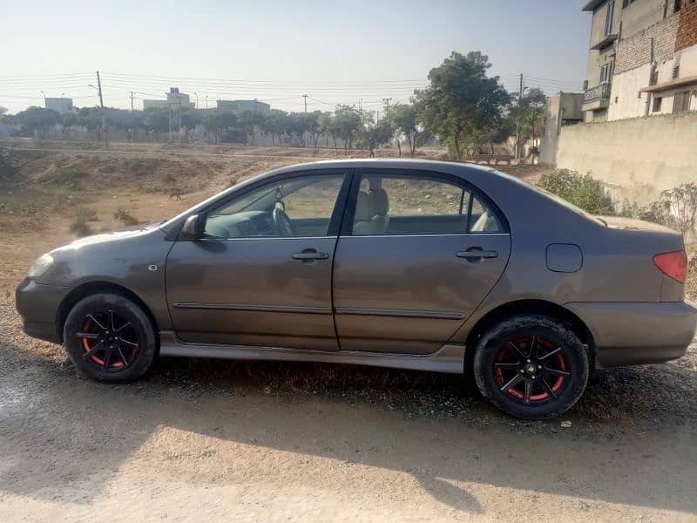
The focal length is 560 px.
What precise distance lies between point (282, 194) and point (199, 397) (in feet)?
5.07

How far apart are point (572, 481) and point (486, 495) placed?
0.50 m

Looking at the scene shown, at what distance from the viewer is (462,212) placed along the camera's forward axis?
3.66 metres

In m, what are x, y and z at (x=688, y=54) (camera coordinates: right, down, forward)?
(11.47, -6.98, 18.77)

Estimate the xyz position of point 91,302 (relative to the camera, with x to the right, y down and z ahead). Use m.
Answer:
(-1.82, 0.29, 3.94)

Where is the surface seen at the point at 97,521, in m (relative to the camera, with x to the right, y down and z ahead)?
(-1.18, 1.22, 2.62)

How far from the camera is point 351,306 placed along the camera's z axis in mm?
3611

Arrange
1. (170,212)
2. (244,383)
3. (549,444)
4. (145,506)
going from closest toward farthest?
1. (145,506)
2. (549,444)
3. (244,383)
4. (170,212)

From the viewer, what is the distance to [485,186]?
3.62 m

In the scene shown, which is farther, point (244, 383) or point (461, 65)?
point (461, 65)

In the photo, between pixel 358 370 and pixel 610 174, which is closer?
pixel 358 370

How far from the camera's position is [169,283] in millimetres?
3834

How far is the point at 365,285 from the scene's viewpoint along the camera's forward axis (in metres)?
3.56

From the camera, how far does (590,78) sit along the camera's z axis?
3988 centimetres

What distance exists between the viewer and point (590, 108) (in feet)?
113

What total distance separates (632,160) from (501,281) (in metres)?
11.2

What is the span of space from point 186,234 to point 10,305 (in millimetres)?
3449

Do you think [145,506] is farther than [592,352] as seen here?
No

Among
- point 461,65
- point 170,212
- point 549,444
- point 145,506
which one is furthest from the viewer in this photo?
point 461,65

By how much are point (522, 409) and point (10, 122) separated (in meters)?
91.0

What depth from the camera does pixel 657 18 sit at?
2817cm

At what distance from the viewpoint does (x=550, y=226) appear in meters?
3.45

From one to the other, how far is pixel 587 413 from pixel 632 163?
35.8 ft
